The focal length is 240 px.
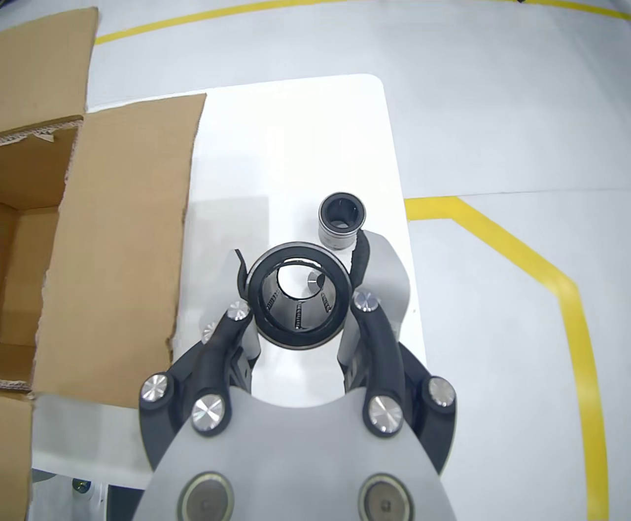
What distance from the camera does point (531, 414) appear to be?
725mm

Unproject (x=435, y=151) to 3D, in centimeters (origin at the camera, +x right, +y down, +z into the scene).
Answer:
(57.4, -44.8, 101.6)

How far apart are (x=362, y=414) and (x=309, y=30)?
1.80 meters

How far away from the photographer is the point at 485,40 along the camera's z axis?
1.17 m

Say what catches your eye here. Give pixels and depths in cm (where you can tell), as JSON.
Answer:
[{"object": "smaller metal bearing", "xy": [337, 219], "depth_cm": 27.8}, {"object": "large black-rimmed cylindrical bearing", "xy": [298, 306]}]

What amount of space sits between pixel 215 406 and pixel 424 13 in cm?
201.9

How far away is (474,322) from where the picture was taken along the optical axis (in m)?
0.82

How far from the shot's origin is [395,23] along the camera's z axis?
1.25m

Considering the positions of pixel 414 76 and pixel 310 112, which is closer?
pixel 310 112

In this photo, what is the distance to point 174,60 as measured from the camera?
1.31 metres

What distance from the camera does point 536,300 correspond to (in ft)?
2.69

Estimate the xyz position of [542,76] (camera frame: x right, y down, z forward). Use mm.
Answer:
(1251, -933, 1082)

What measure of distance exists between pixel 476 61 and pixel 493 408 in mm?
1613

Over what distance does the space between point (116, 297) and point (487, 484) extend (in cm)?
117.2

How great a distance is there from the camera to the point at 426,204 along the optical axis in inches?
37.70

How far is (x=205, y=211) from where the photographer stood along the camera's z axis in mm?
343

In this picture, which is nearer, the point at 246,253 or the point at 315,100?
the point at 246,253

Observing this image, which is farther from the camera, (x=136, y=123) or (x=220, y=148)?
(x=220, y=148)
